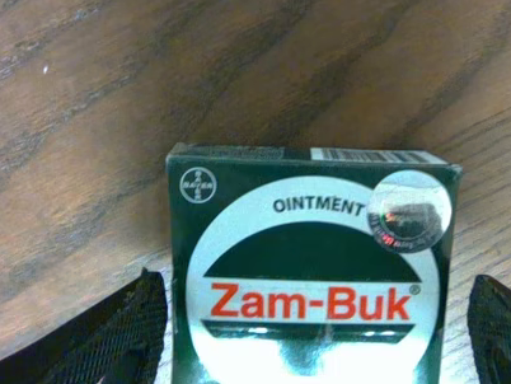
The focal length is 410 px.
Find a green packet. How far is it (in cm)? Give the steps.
Pixel: (313, 228)
Edges: (174, 265), (448, 265)
Apparent size = 448 - 174 = 274 px
True size: about 6.0 cm
Distance = focal length * true size / apparent size = 410 * 6.0 / 274 = 9.0 cm
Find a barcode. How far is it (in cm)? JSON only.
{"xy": [318, 157], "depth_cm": 9.3}
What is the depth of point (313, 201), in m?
0.088
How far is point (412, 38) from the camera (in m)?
0.108
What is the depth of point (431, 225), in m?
0.090
